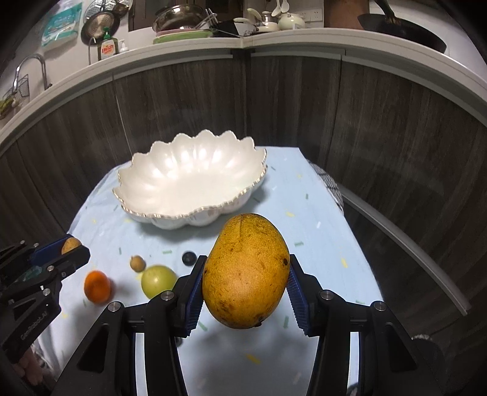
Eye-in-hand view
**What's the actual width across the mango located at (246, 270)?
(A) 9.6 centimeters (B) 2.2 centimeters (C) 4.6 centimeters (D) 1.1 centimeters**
(C) 4.6 centimeters

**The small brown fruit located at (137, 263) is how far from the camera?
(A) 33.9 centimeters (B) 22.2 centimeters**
(B) 22.2 centimeters

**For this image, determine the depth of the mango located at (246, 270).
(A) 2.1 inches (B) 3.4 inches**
(B) 3.4 inches

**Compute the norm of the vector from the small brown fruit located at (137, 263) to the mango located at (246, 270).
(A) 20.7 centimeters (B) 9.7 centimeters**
(A) 20.7 centimeters

